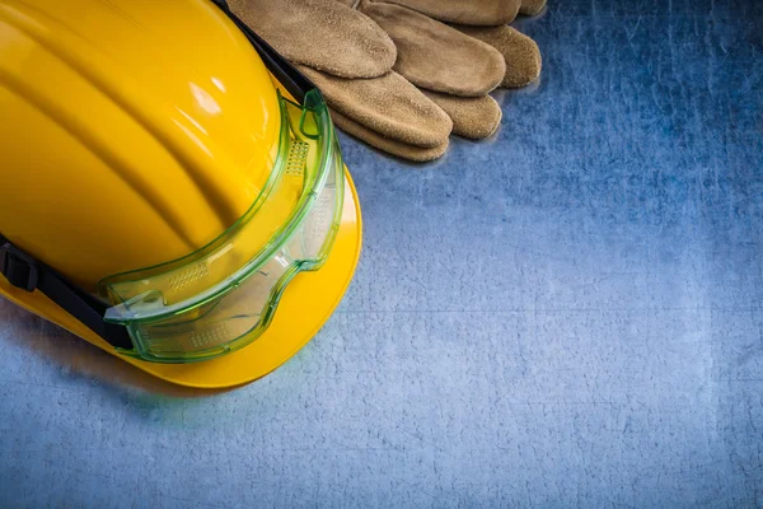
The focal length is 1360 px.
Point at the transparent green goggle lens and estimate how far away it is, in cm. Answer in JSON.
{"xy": [242, 253], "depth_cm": 65.0}
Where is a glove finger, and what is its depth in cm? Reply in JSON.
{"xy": [387, 107], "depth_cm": 79.2}
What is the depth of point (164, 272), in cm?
65.1
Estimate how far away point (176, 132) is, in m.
0.612
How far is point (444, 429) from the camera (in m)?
0.752
